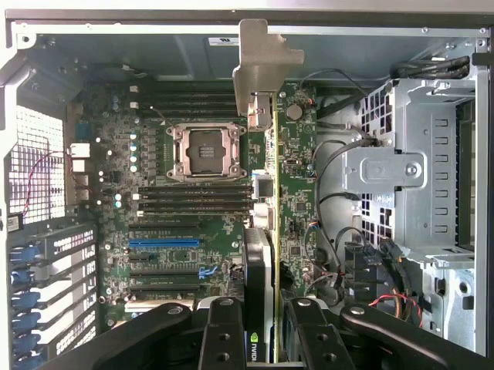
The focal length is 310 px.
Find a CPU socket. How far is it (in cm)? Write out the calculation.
Position in the image: (206, 148)
Opposite edges: (174, 152), (240, 151)
Size in pixels = √((240 − 174)² + (152 − 151)²) = 66 px
Physical size ≈ 8.4 cm
Distance = focal length × physical size / size in pixels = 310 × 8.4 / 66 = 39.5 cm
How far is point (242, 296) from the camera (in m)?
0.120
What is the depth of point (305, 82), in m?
0.393
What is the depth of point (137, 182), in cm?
39.2
